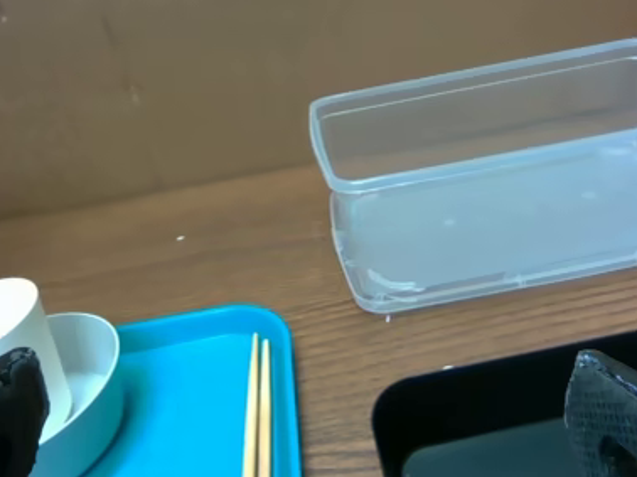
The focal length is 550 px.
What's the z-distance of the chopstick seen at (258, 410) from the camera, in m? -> Roughly 0.320 meters from the viewpoint.
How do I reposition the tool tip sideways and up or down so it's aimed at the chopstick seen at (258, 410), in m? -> You'd go 0.027 meters left and 0.186 meters down.
